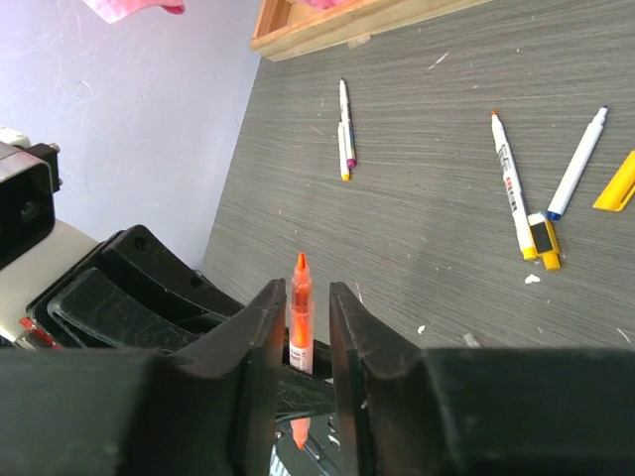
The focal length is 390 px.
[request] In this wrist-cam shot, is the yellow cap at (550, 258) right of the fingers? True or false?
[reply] True
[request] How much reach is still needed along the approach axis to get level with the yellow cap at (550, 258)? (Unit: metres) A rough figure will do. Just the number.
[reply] 0.09
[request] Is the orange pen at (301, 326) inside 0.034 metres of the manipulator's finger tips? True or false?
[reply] True
